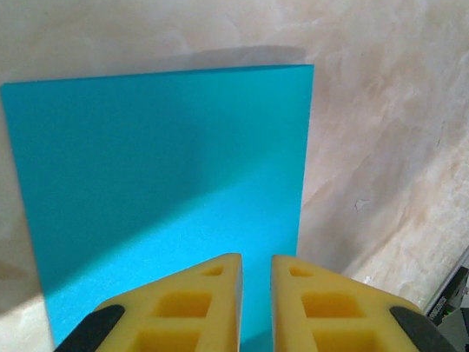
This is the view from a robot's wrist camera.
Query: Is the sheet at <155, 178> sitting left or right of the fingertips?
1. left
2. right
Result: 1
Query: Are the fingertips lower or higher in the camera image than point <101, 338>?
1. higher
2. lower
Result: 1
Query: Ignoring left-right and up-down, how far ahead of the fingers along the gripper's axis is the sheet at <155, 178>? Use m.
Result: 0.016 m
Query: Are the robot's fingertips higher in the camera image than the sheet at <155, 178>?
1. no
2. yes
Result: 1
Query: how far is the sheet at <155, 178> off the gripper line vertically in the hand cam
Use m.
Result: 0.020 m up
